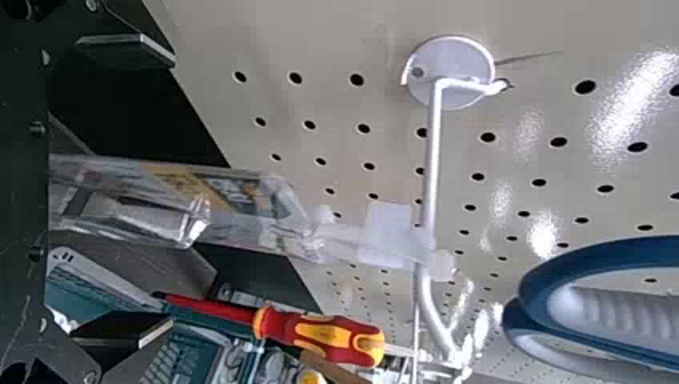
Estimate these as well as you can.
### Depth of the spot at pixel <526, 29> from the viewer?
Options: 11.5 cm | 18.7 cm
11.5 cm

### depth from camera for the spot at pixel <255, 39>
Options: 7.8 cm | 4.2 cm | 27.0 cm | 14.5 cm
14.5 cm

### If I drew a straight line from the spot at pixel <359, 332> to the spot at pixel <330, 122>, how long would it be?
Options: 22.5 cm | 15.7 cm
15.7 cm

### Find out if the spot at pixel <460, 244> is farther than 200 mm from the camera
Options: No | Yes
Yes

